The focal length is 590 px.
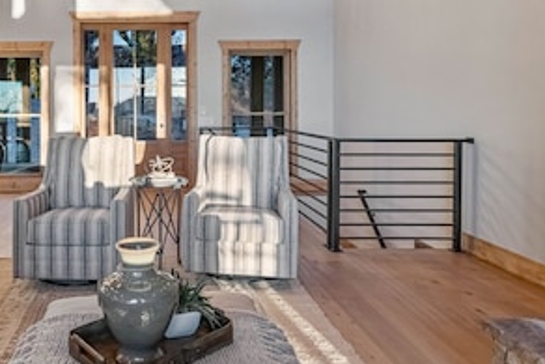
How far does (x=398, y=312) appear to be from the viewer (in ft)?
12.1

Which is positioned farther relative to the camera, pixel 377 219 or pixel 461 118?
pixel 377 219

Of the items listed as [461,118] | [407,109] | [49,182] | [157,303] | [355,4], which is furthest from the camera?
[355,4]

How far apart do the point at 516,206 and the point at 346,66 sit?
373cm

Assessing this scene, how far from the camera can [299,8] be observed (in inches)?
315

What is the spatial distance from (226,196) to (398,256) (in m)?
1.47

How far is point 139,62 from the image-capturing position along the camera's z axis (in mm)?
7792

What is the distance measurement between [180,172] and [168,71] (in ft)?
4.57

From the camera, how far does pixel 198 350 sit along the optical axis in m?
1.80

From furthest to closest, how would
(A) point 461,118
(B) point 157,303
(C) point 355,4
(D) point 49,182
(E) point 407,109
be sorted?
(C) point 355,4
(E) point 407,109
(A) point 461,118
(D) point 49,182
(B) point 157,303

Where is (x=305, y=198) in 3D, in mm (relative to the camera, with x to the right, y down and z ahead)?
(378, 195, 7813)

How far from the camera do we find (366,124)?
7.14 metres

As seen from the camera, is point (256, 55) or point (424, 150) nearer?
point (424, 150)

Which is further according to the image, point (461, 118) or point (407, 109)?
point (407, 109)

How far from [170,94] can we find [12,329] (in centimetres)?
521

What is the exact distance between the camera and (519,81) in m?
4.32

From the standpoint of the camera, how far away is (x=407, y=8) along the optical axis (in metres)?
5.94

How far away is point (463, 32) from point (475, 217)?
1.47 m

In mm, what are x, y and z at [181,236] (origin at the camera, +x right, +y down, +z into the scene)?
(-642, 371, 4113)

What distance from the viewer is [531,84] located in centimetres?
421

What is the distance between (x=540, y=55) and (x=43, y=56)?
5943 mm

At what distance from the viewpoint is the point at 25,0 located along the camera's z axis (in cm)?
737

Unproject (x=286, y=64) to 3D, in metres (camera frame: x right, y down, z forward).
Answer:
(0.16, -1.62, 8.12)
